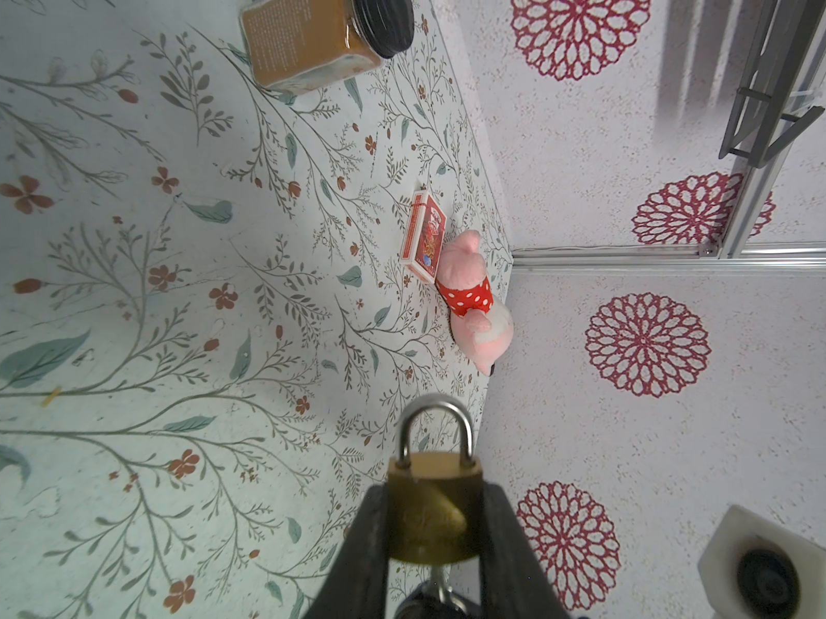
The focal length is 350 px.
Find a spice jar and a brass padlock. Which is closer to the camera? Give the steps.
Spice jar: at (314, 42), depth: about 20.3 cm
Brass padlock: at (434, 480), depth: about 8.4 cm
Compare the depths: 8.4 < 20.3
Closer to the camera: brass padlock
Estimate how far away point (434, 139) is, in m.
0.459
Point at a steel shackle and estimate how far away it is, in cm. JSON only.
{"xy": [465, 422], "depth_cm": 9.1}
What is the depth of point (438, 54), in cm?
45.5
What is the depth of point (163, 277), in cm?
19.4
